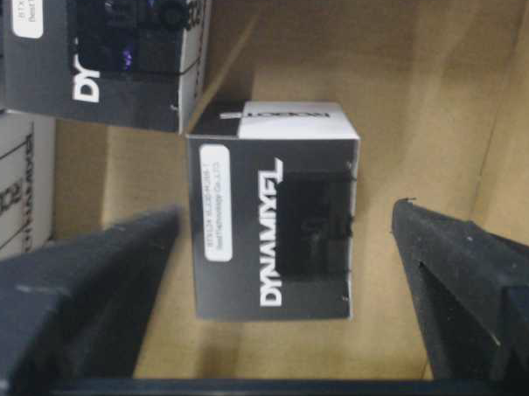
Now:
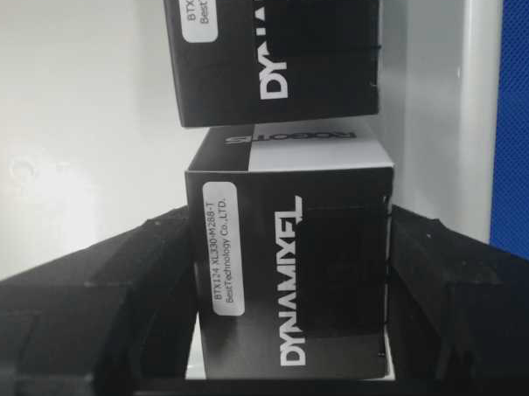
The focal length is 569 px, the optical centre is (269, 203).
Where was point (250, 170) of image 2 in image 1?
moved
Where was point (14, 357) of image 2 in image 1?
on the gripper
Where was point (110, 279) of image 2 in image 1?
on the gripper
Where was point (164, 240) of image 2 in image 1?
on the gripper
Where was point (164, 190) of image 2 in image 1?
out of view
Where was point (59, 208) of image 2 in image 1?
out of view
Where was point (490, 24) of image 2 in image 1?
out of view
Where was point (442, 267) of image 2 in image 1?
on the gripper
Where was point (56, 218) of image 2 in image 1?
out of view
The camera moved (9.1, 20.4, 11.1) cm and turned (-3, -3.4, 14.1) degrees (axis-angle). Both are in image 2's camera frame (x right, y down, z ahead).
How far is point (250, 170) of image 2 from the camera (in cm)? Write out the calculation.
Match in image 1: it moved, so can't triangulate
Estimated depth ≈ 12.4 cm
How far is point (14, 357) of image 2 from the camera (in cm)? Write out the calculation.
Match in image 1: it moves with the camera, so can't triangulate
Estimated depth ≈ 7.8 cm
